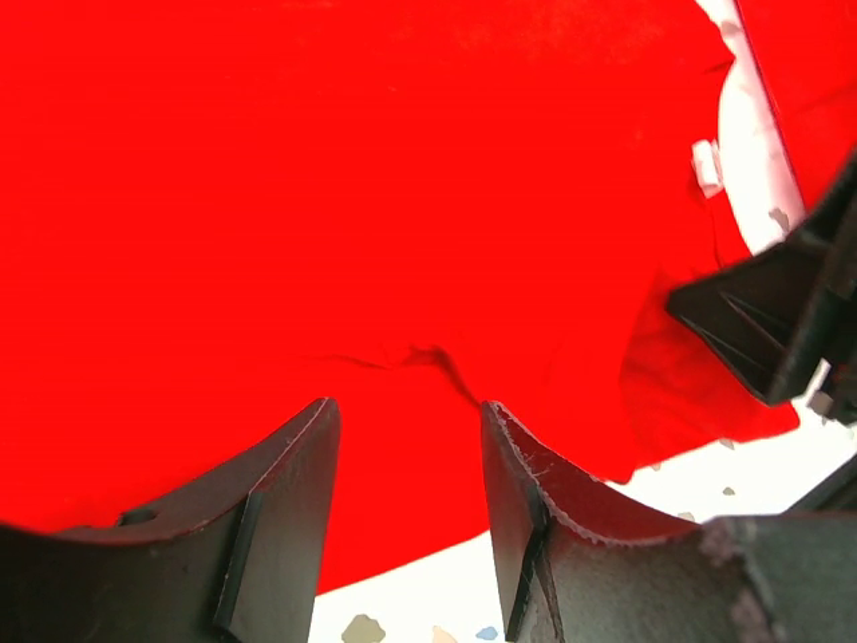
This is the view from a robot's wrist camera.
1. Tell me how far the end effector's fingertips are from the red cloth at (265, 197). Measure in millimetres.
roughly 130 mm
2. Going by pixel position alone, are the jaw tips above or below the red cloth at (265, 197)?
below
